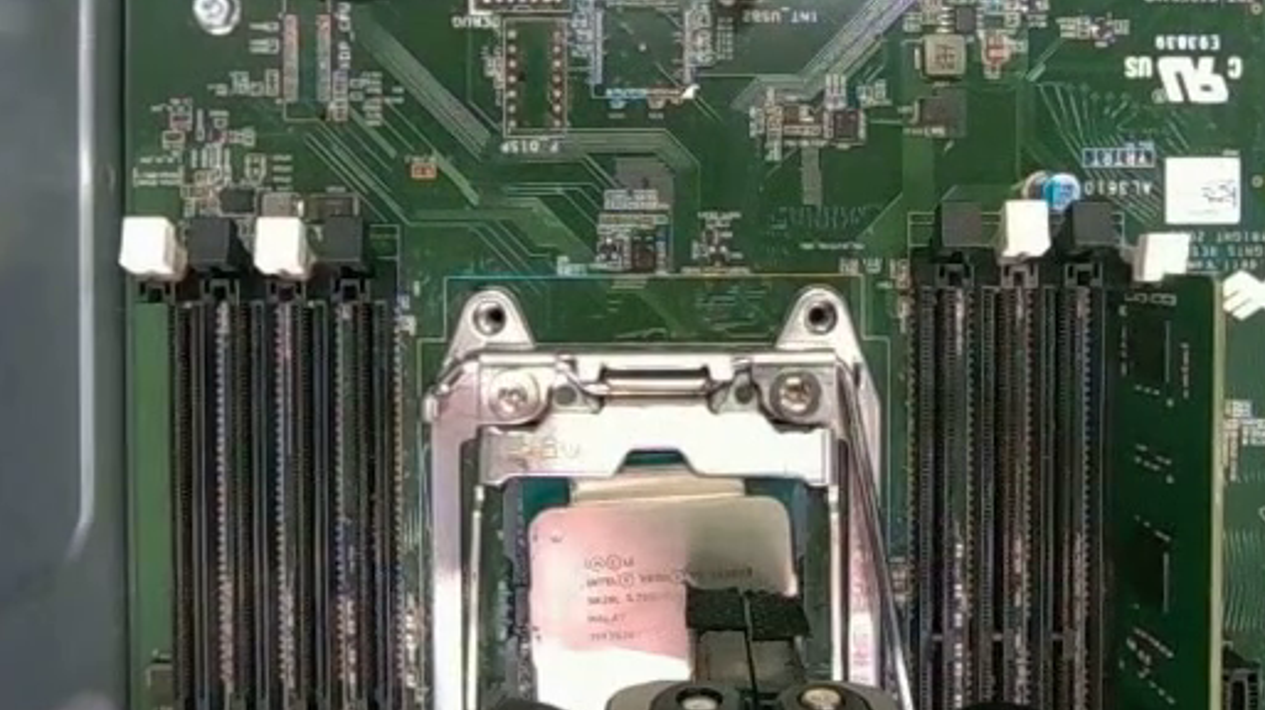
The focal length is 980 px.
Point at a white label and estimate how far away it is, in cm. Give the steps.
Location: (1204, 186)
Endpoints: (1165, 191), (1241, 191)
Span in pixels = 1241 − 1165 = 76 px
True span ≈ 1.4 cm
Distance = focal length × true span ÷ span in pixels = 980 × 1.4 ÷ 76 = 18.1 cm
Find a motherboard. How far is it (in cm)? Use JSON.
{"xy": [694, 166], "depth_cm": 17.0}
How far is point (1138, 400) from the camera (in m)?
0.157
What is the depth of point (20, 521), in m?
0.146
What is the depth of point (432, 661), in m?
0.169
